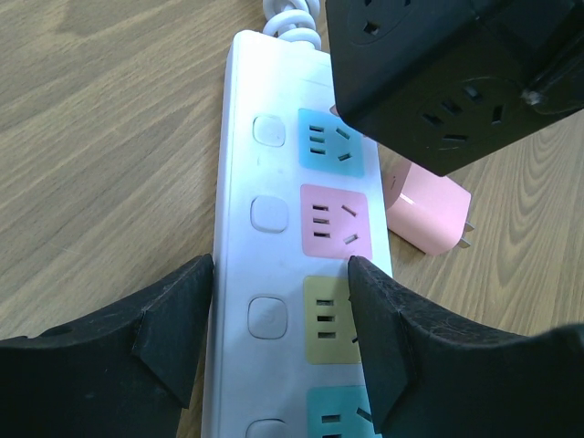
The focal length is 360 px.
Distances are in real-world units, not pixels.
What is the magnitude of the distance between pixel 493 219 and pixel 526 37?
7.27 inches

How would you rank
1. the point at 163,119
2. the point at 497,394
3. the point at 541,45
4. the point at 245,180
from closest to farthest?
the point at 497,394, the point at 541,45, the point at 245,180, the point at 163,119

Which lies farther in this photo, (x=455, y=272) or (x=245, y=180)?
(x=455, y=272)

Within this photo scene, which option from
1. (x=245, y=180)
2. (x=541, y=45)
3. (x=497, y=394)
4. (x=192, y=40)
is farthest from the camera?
(x=192, y=40)

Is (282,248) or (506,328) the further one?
(506,328)

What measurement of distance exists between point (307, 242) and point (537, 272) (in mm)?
185

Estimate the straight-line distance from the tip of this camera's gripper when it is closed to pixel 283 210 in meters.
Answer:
0.022

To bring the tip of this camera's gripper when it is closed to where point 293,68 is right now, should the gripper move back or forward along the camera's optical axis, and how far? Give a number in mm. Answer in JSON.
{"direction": "forward", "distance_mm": 30}

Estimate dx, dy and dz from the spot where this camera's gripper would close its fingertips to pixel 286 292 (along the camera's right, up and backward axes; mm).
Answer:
(3, -10, 11)

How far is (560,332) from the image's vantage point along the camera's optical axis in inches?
1.47

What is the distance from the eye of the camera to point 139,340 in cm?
8.1

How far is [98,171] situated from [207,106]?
0.066 meters

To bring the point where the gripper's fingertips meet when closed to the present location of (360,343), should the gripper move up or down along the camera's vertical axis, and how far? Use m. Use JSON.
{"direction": "down", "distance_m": 0.027}

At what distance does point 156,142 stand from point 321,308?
112 mm

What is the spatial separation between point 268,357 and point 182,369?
31 mm

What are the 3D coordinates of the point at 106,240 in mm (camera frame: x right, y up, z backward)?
(-79, -7, -150)

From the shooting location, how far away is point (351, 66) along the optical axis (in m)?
0.105

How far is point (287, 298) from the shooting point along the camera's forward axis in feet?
0.452

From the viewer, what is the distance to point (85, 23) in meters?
0.183

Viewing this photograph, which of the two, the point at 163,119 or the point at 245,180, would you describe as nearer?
the point at 245,180

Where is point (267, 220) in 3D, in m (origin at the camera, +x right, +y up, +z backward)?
(-0.011, 0.002, -0.147)

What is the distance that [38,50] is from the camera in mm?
169

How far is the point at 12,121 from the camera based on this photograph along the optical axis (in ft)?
0.502

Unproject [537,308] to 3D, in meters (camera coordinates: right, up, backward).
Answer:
(0.156, -0.054, -0.227)

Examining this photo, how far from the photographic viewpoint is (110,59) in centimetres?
18.1

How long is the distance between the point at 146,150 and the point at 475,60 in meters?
0.143

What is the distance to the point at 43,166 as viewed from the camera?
151mm
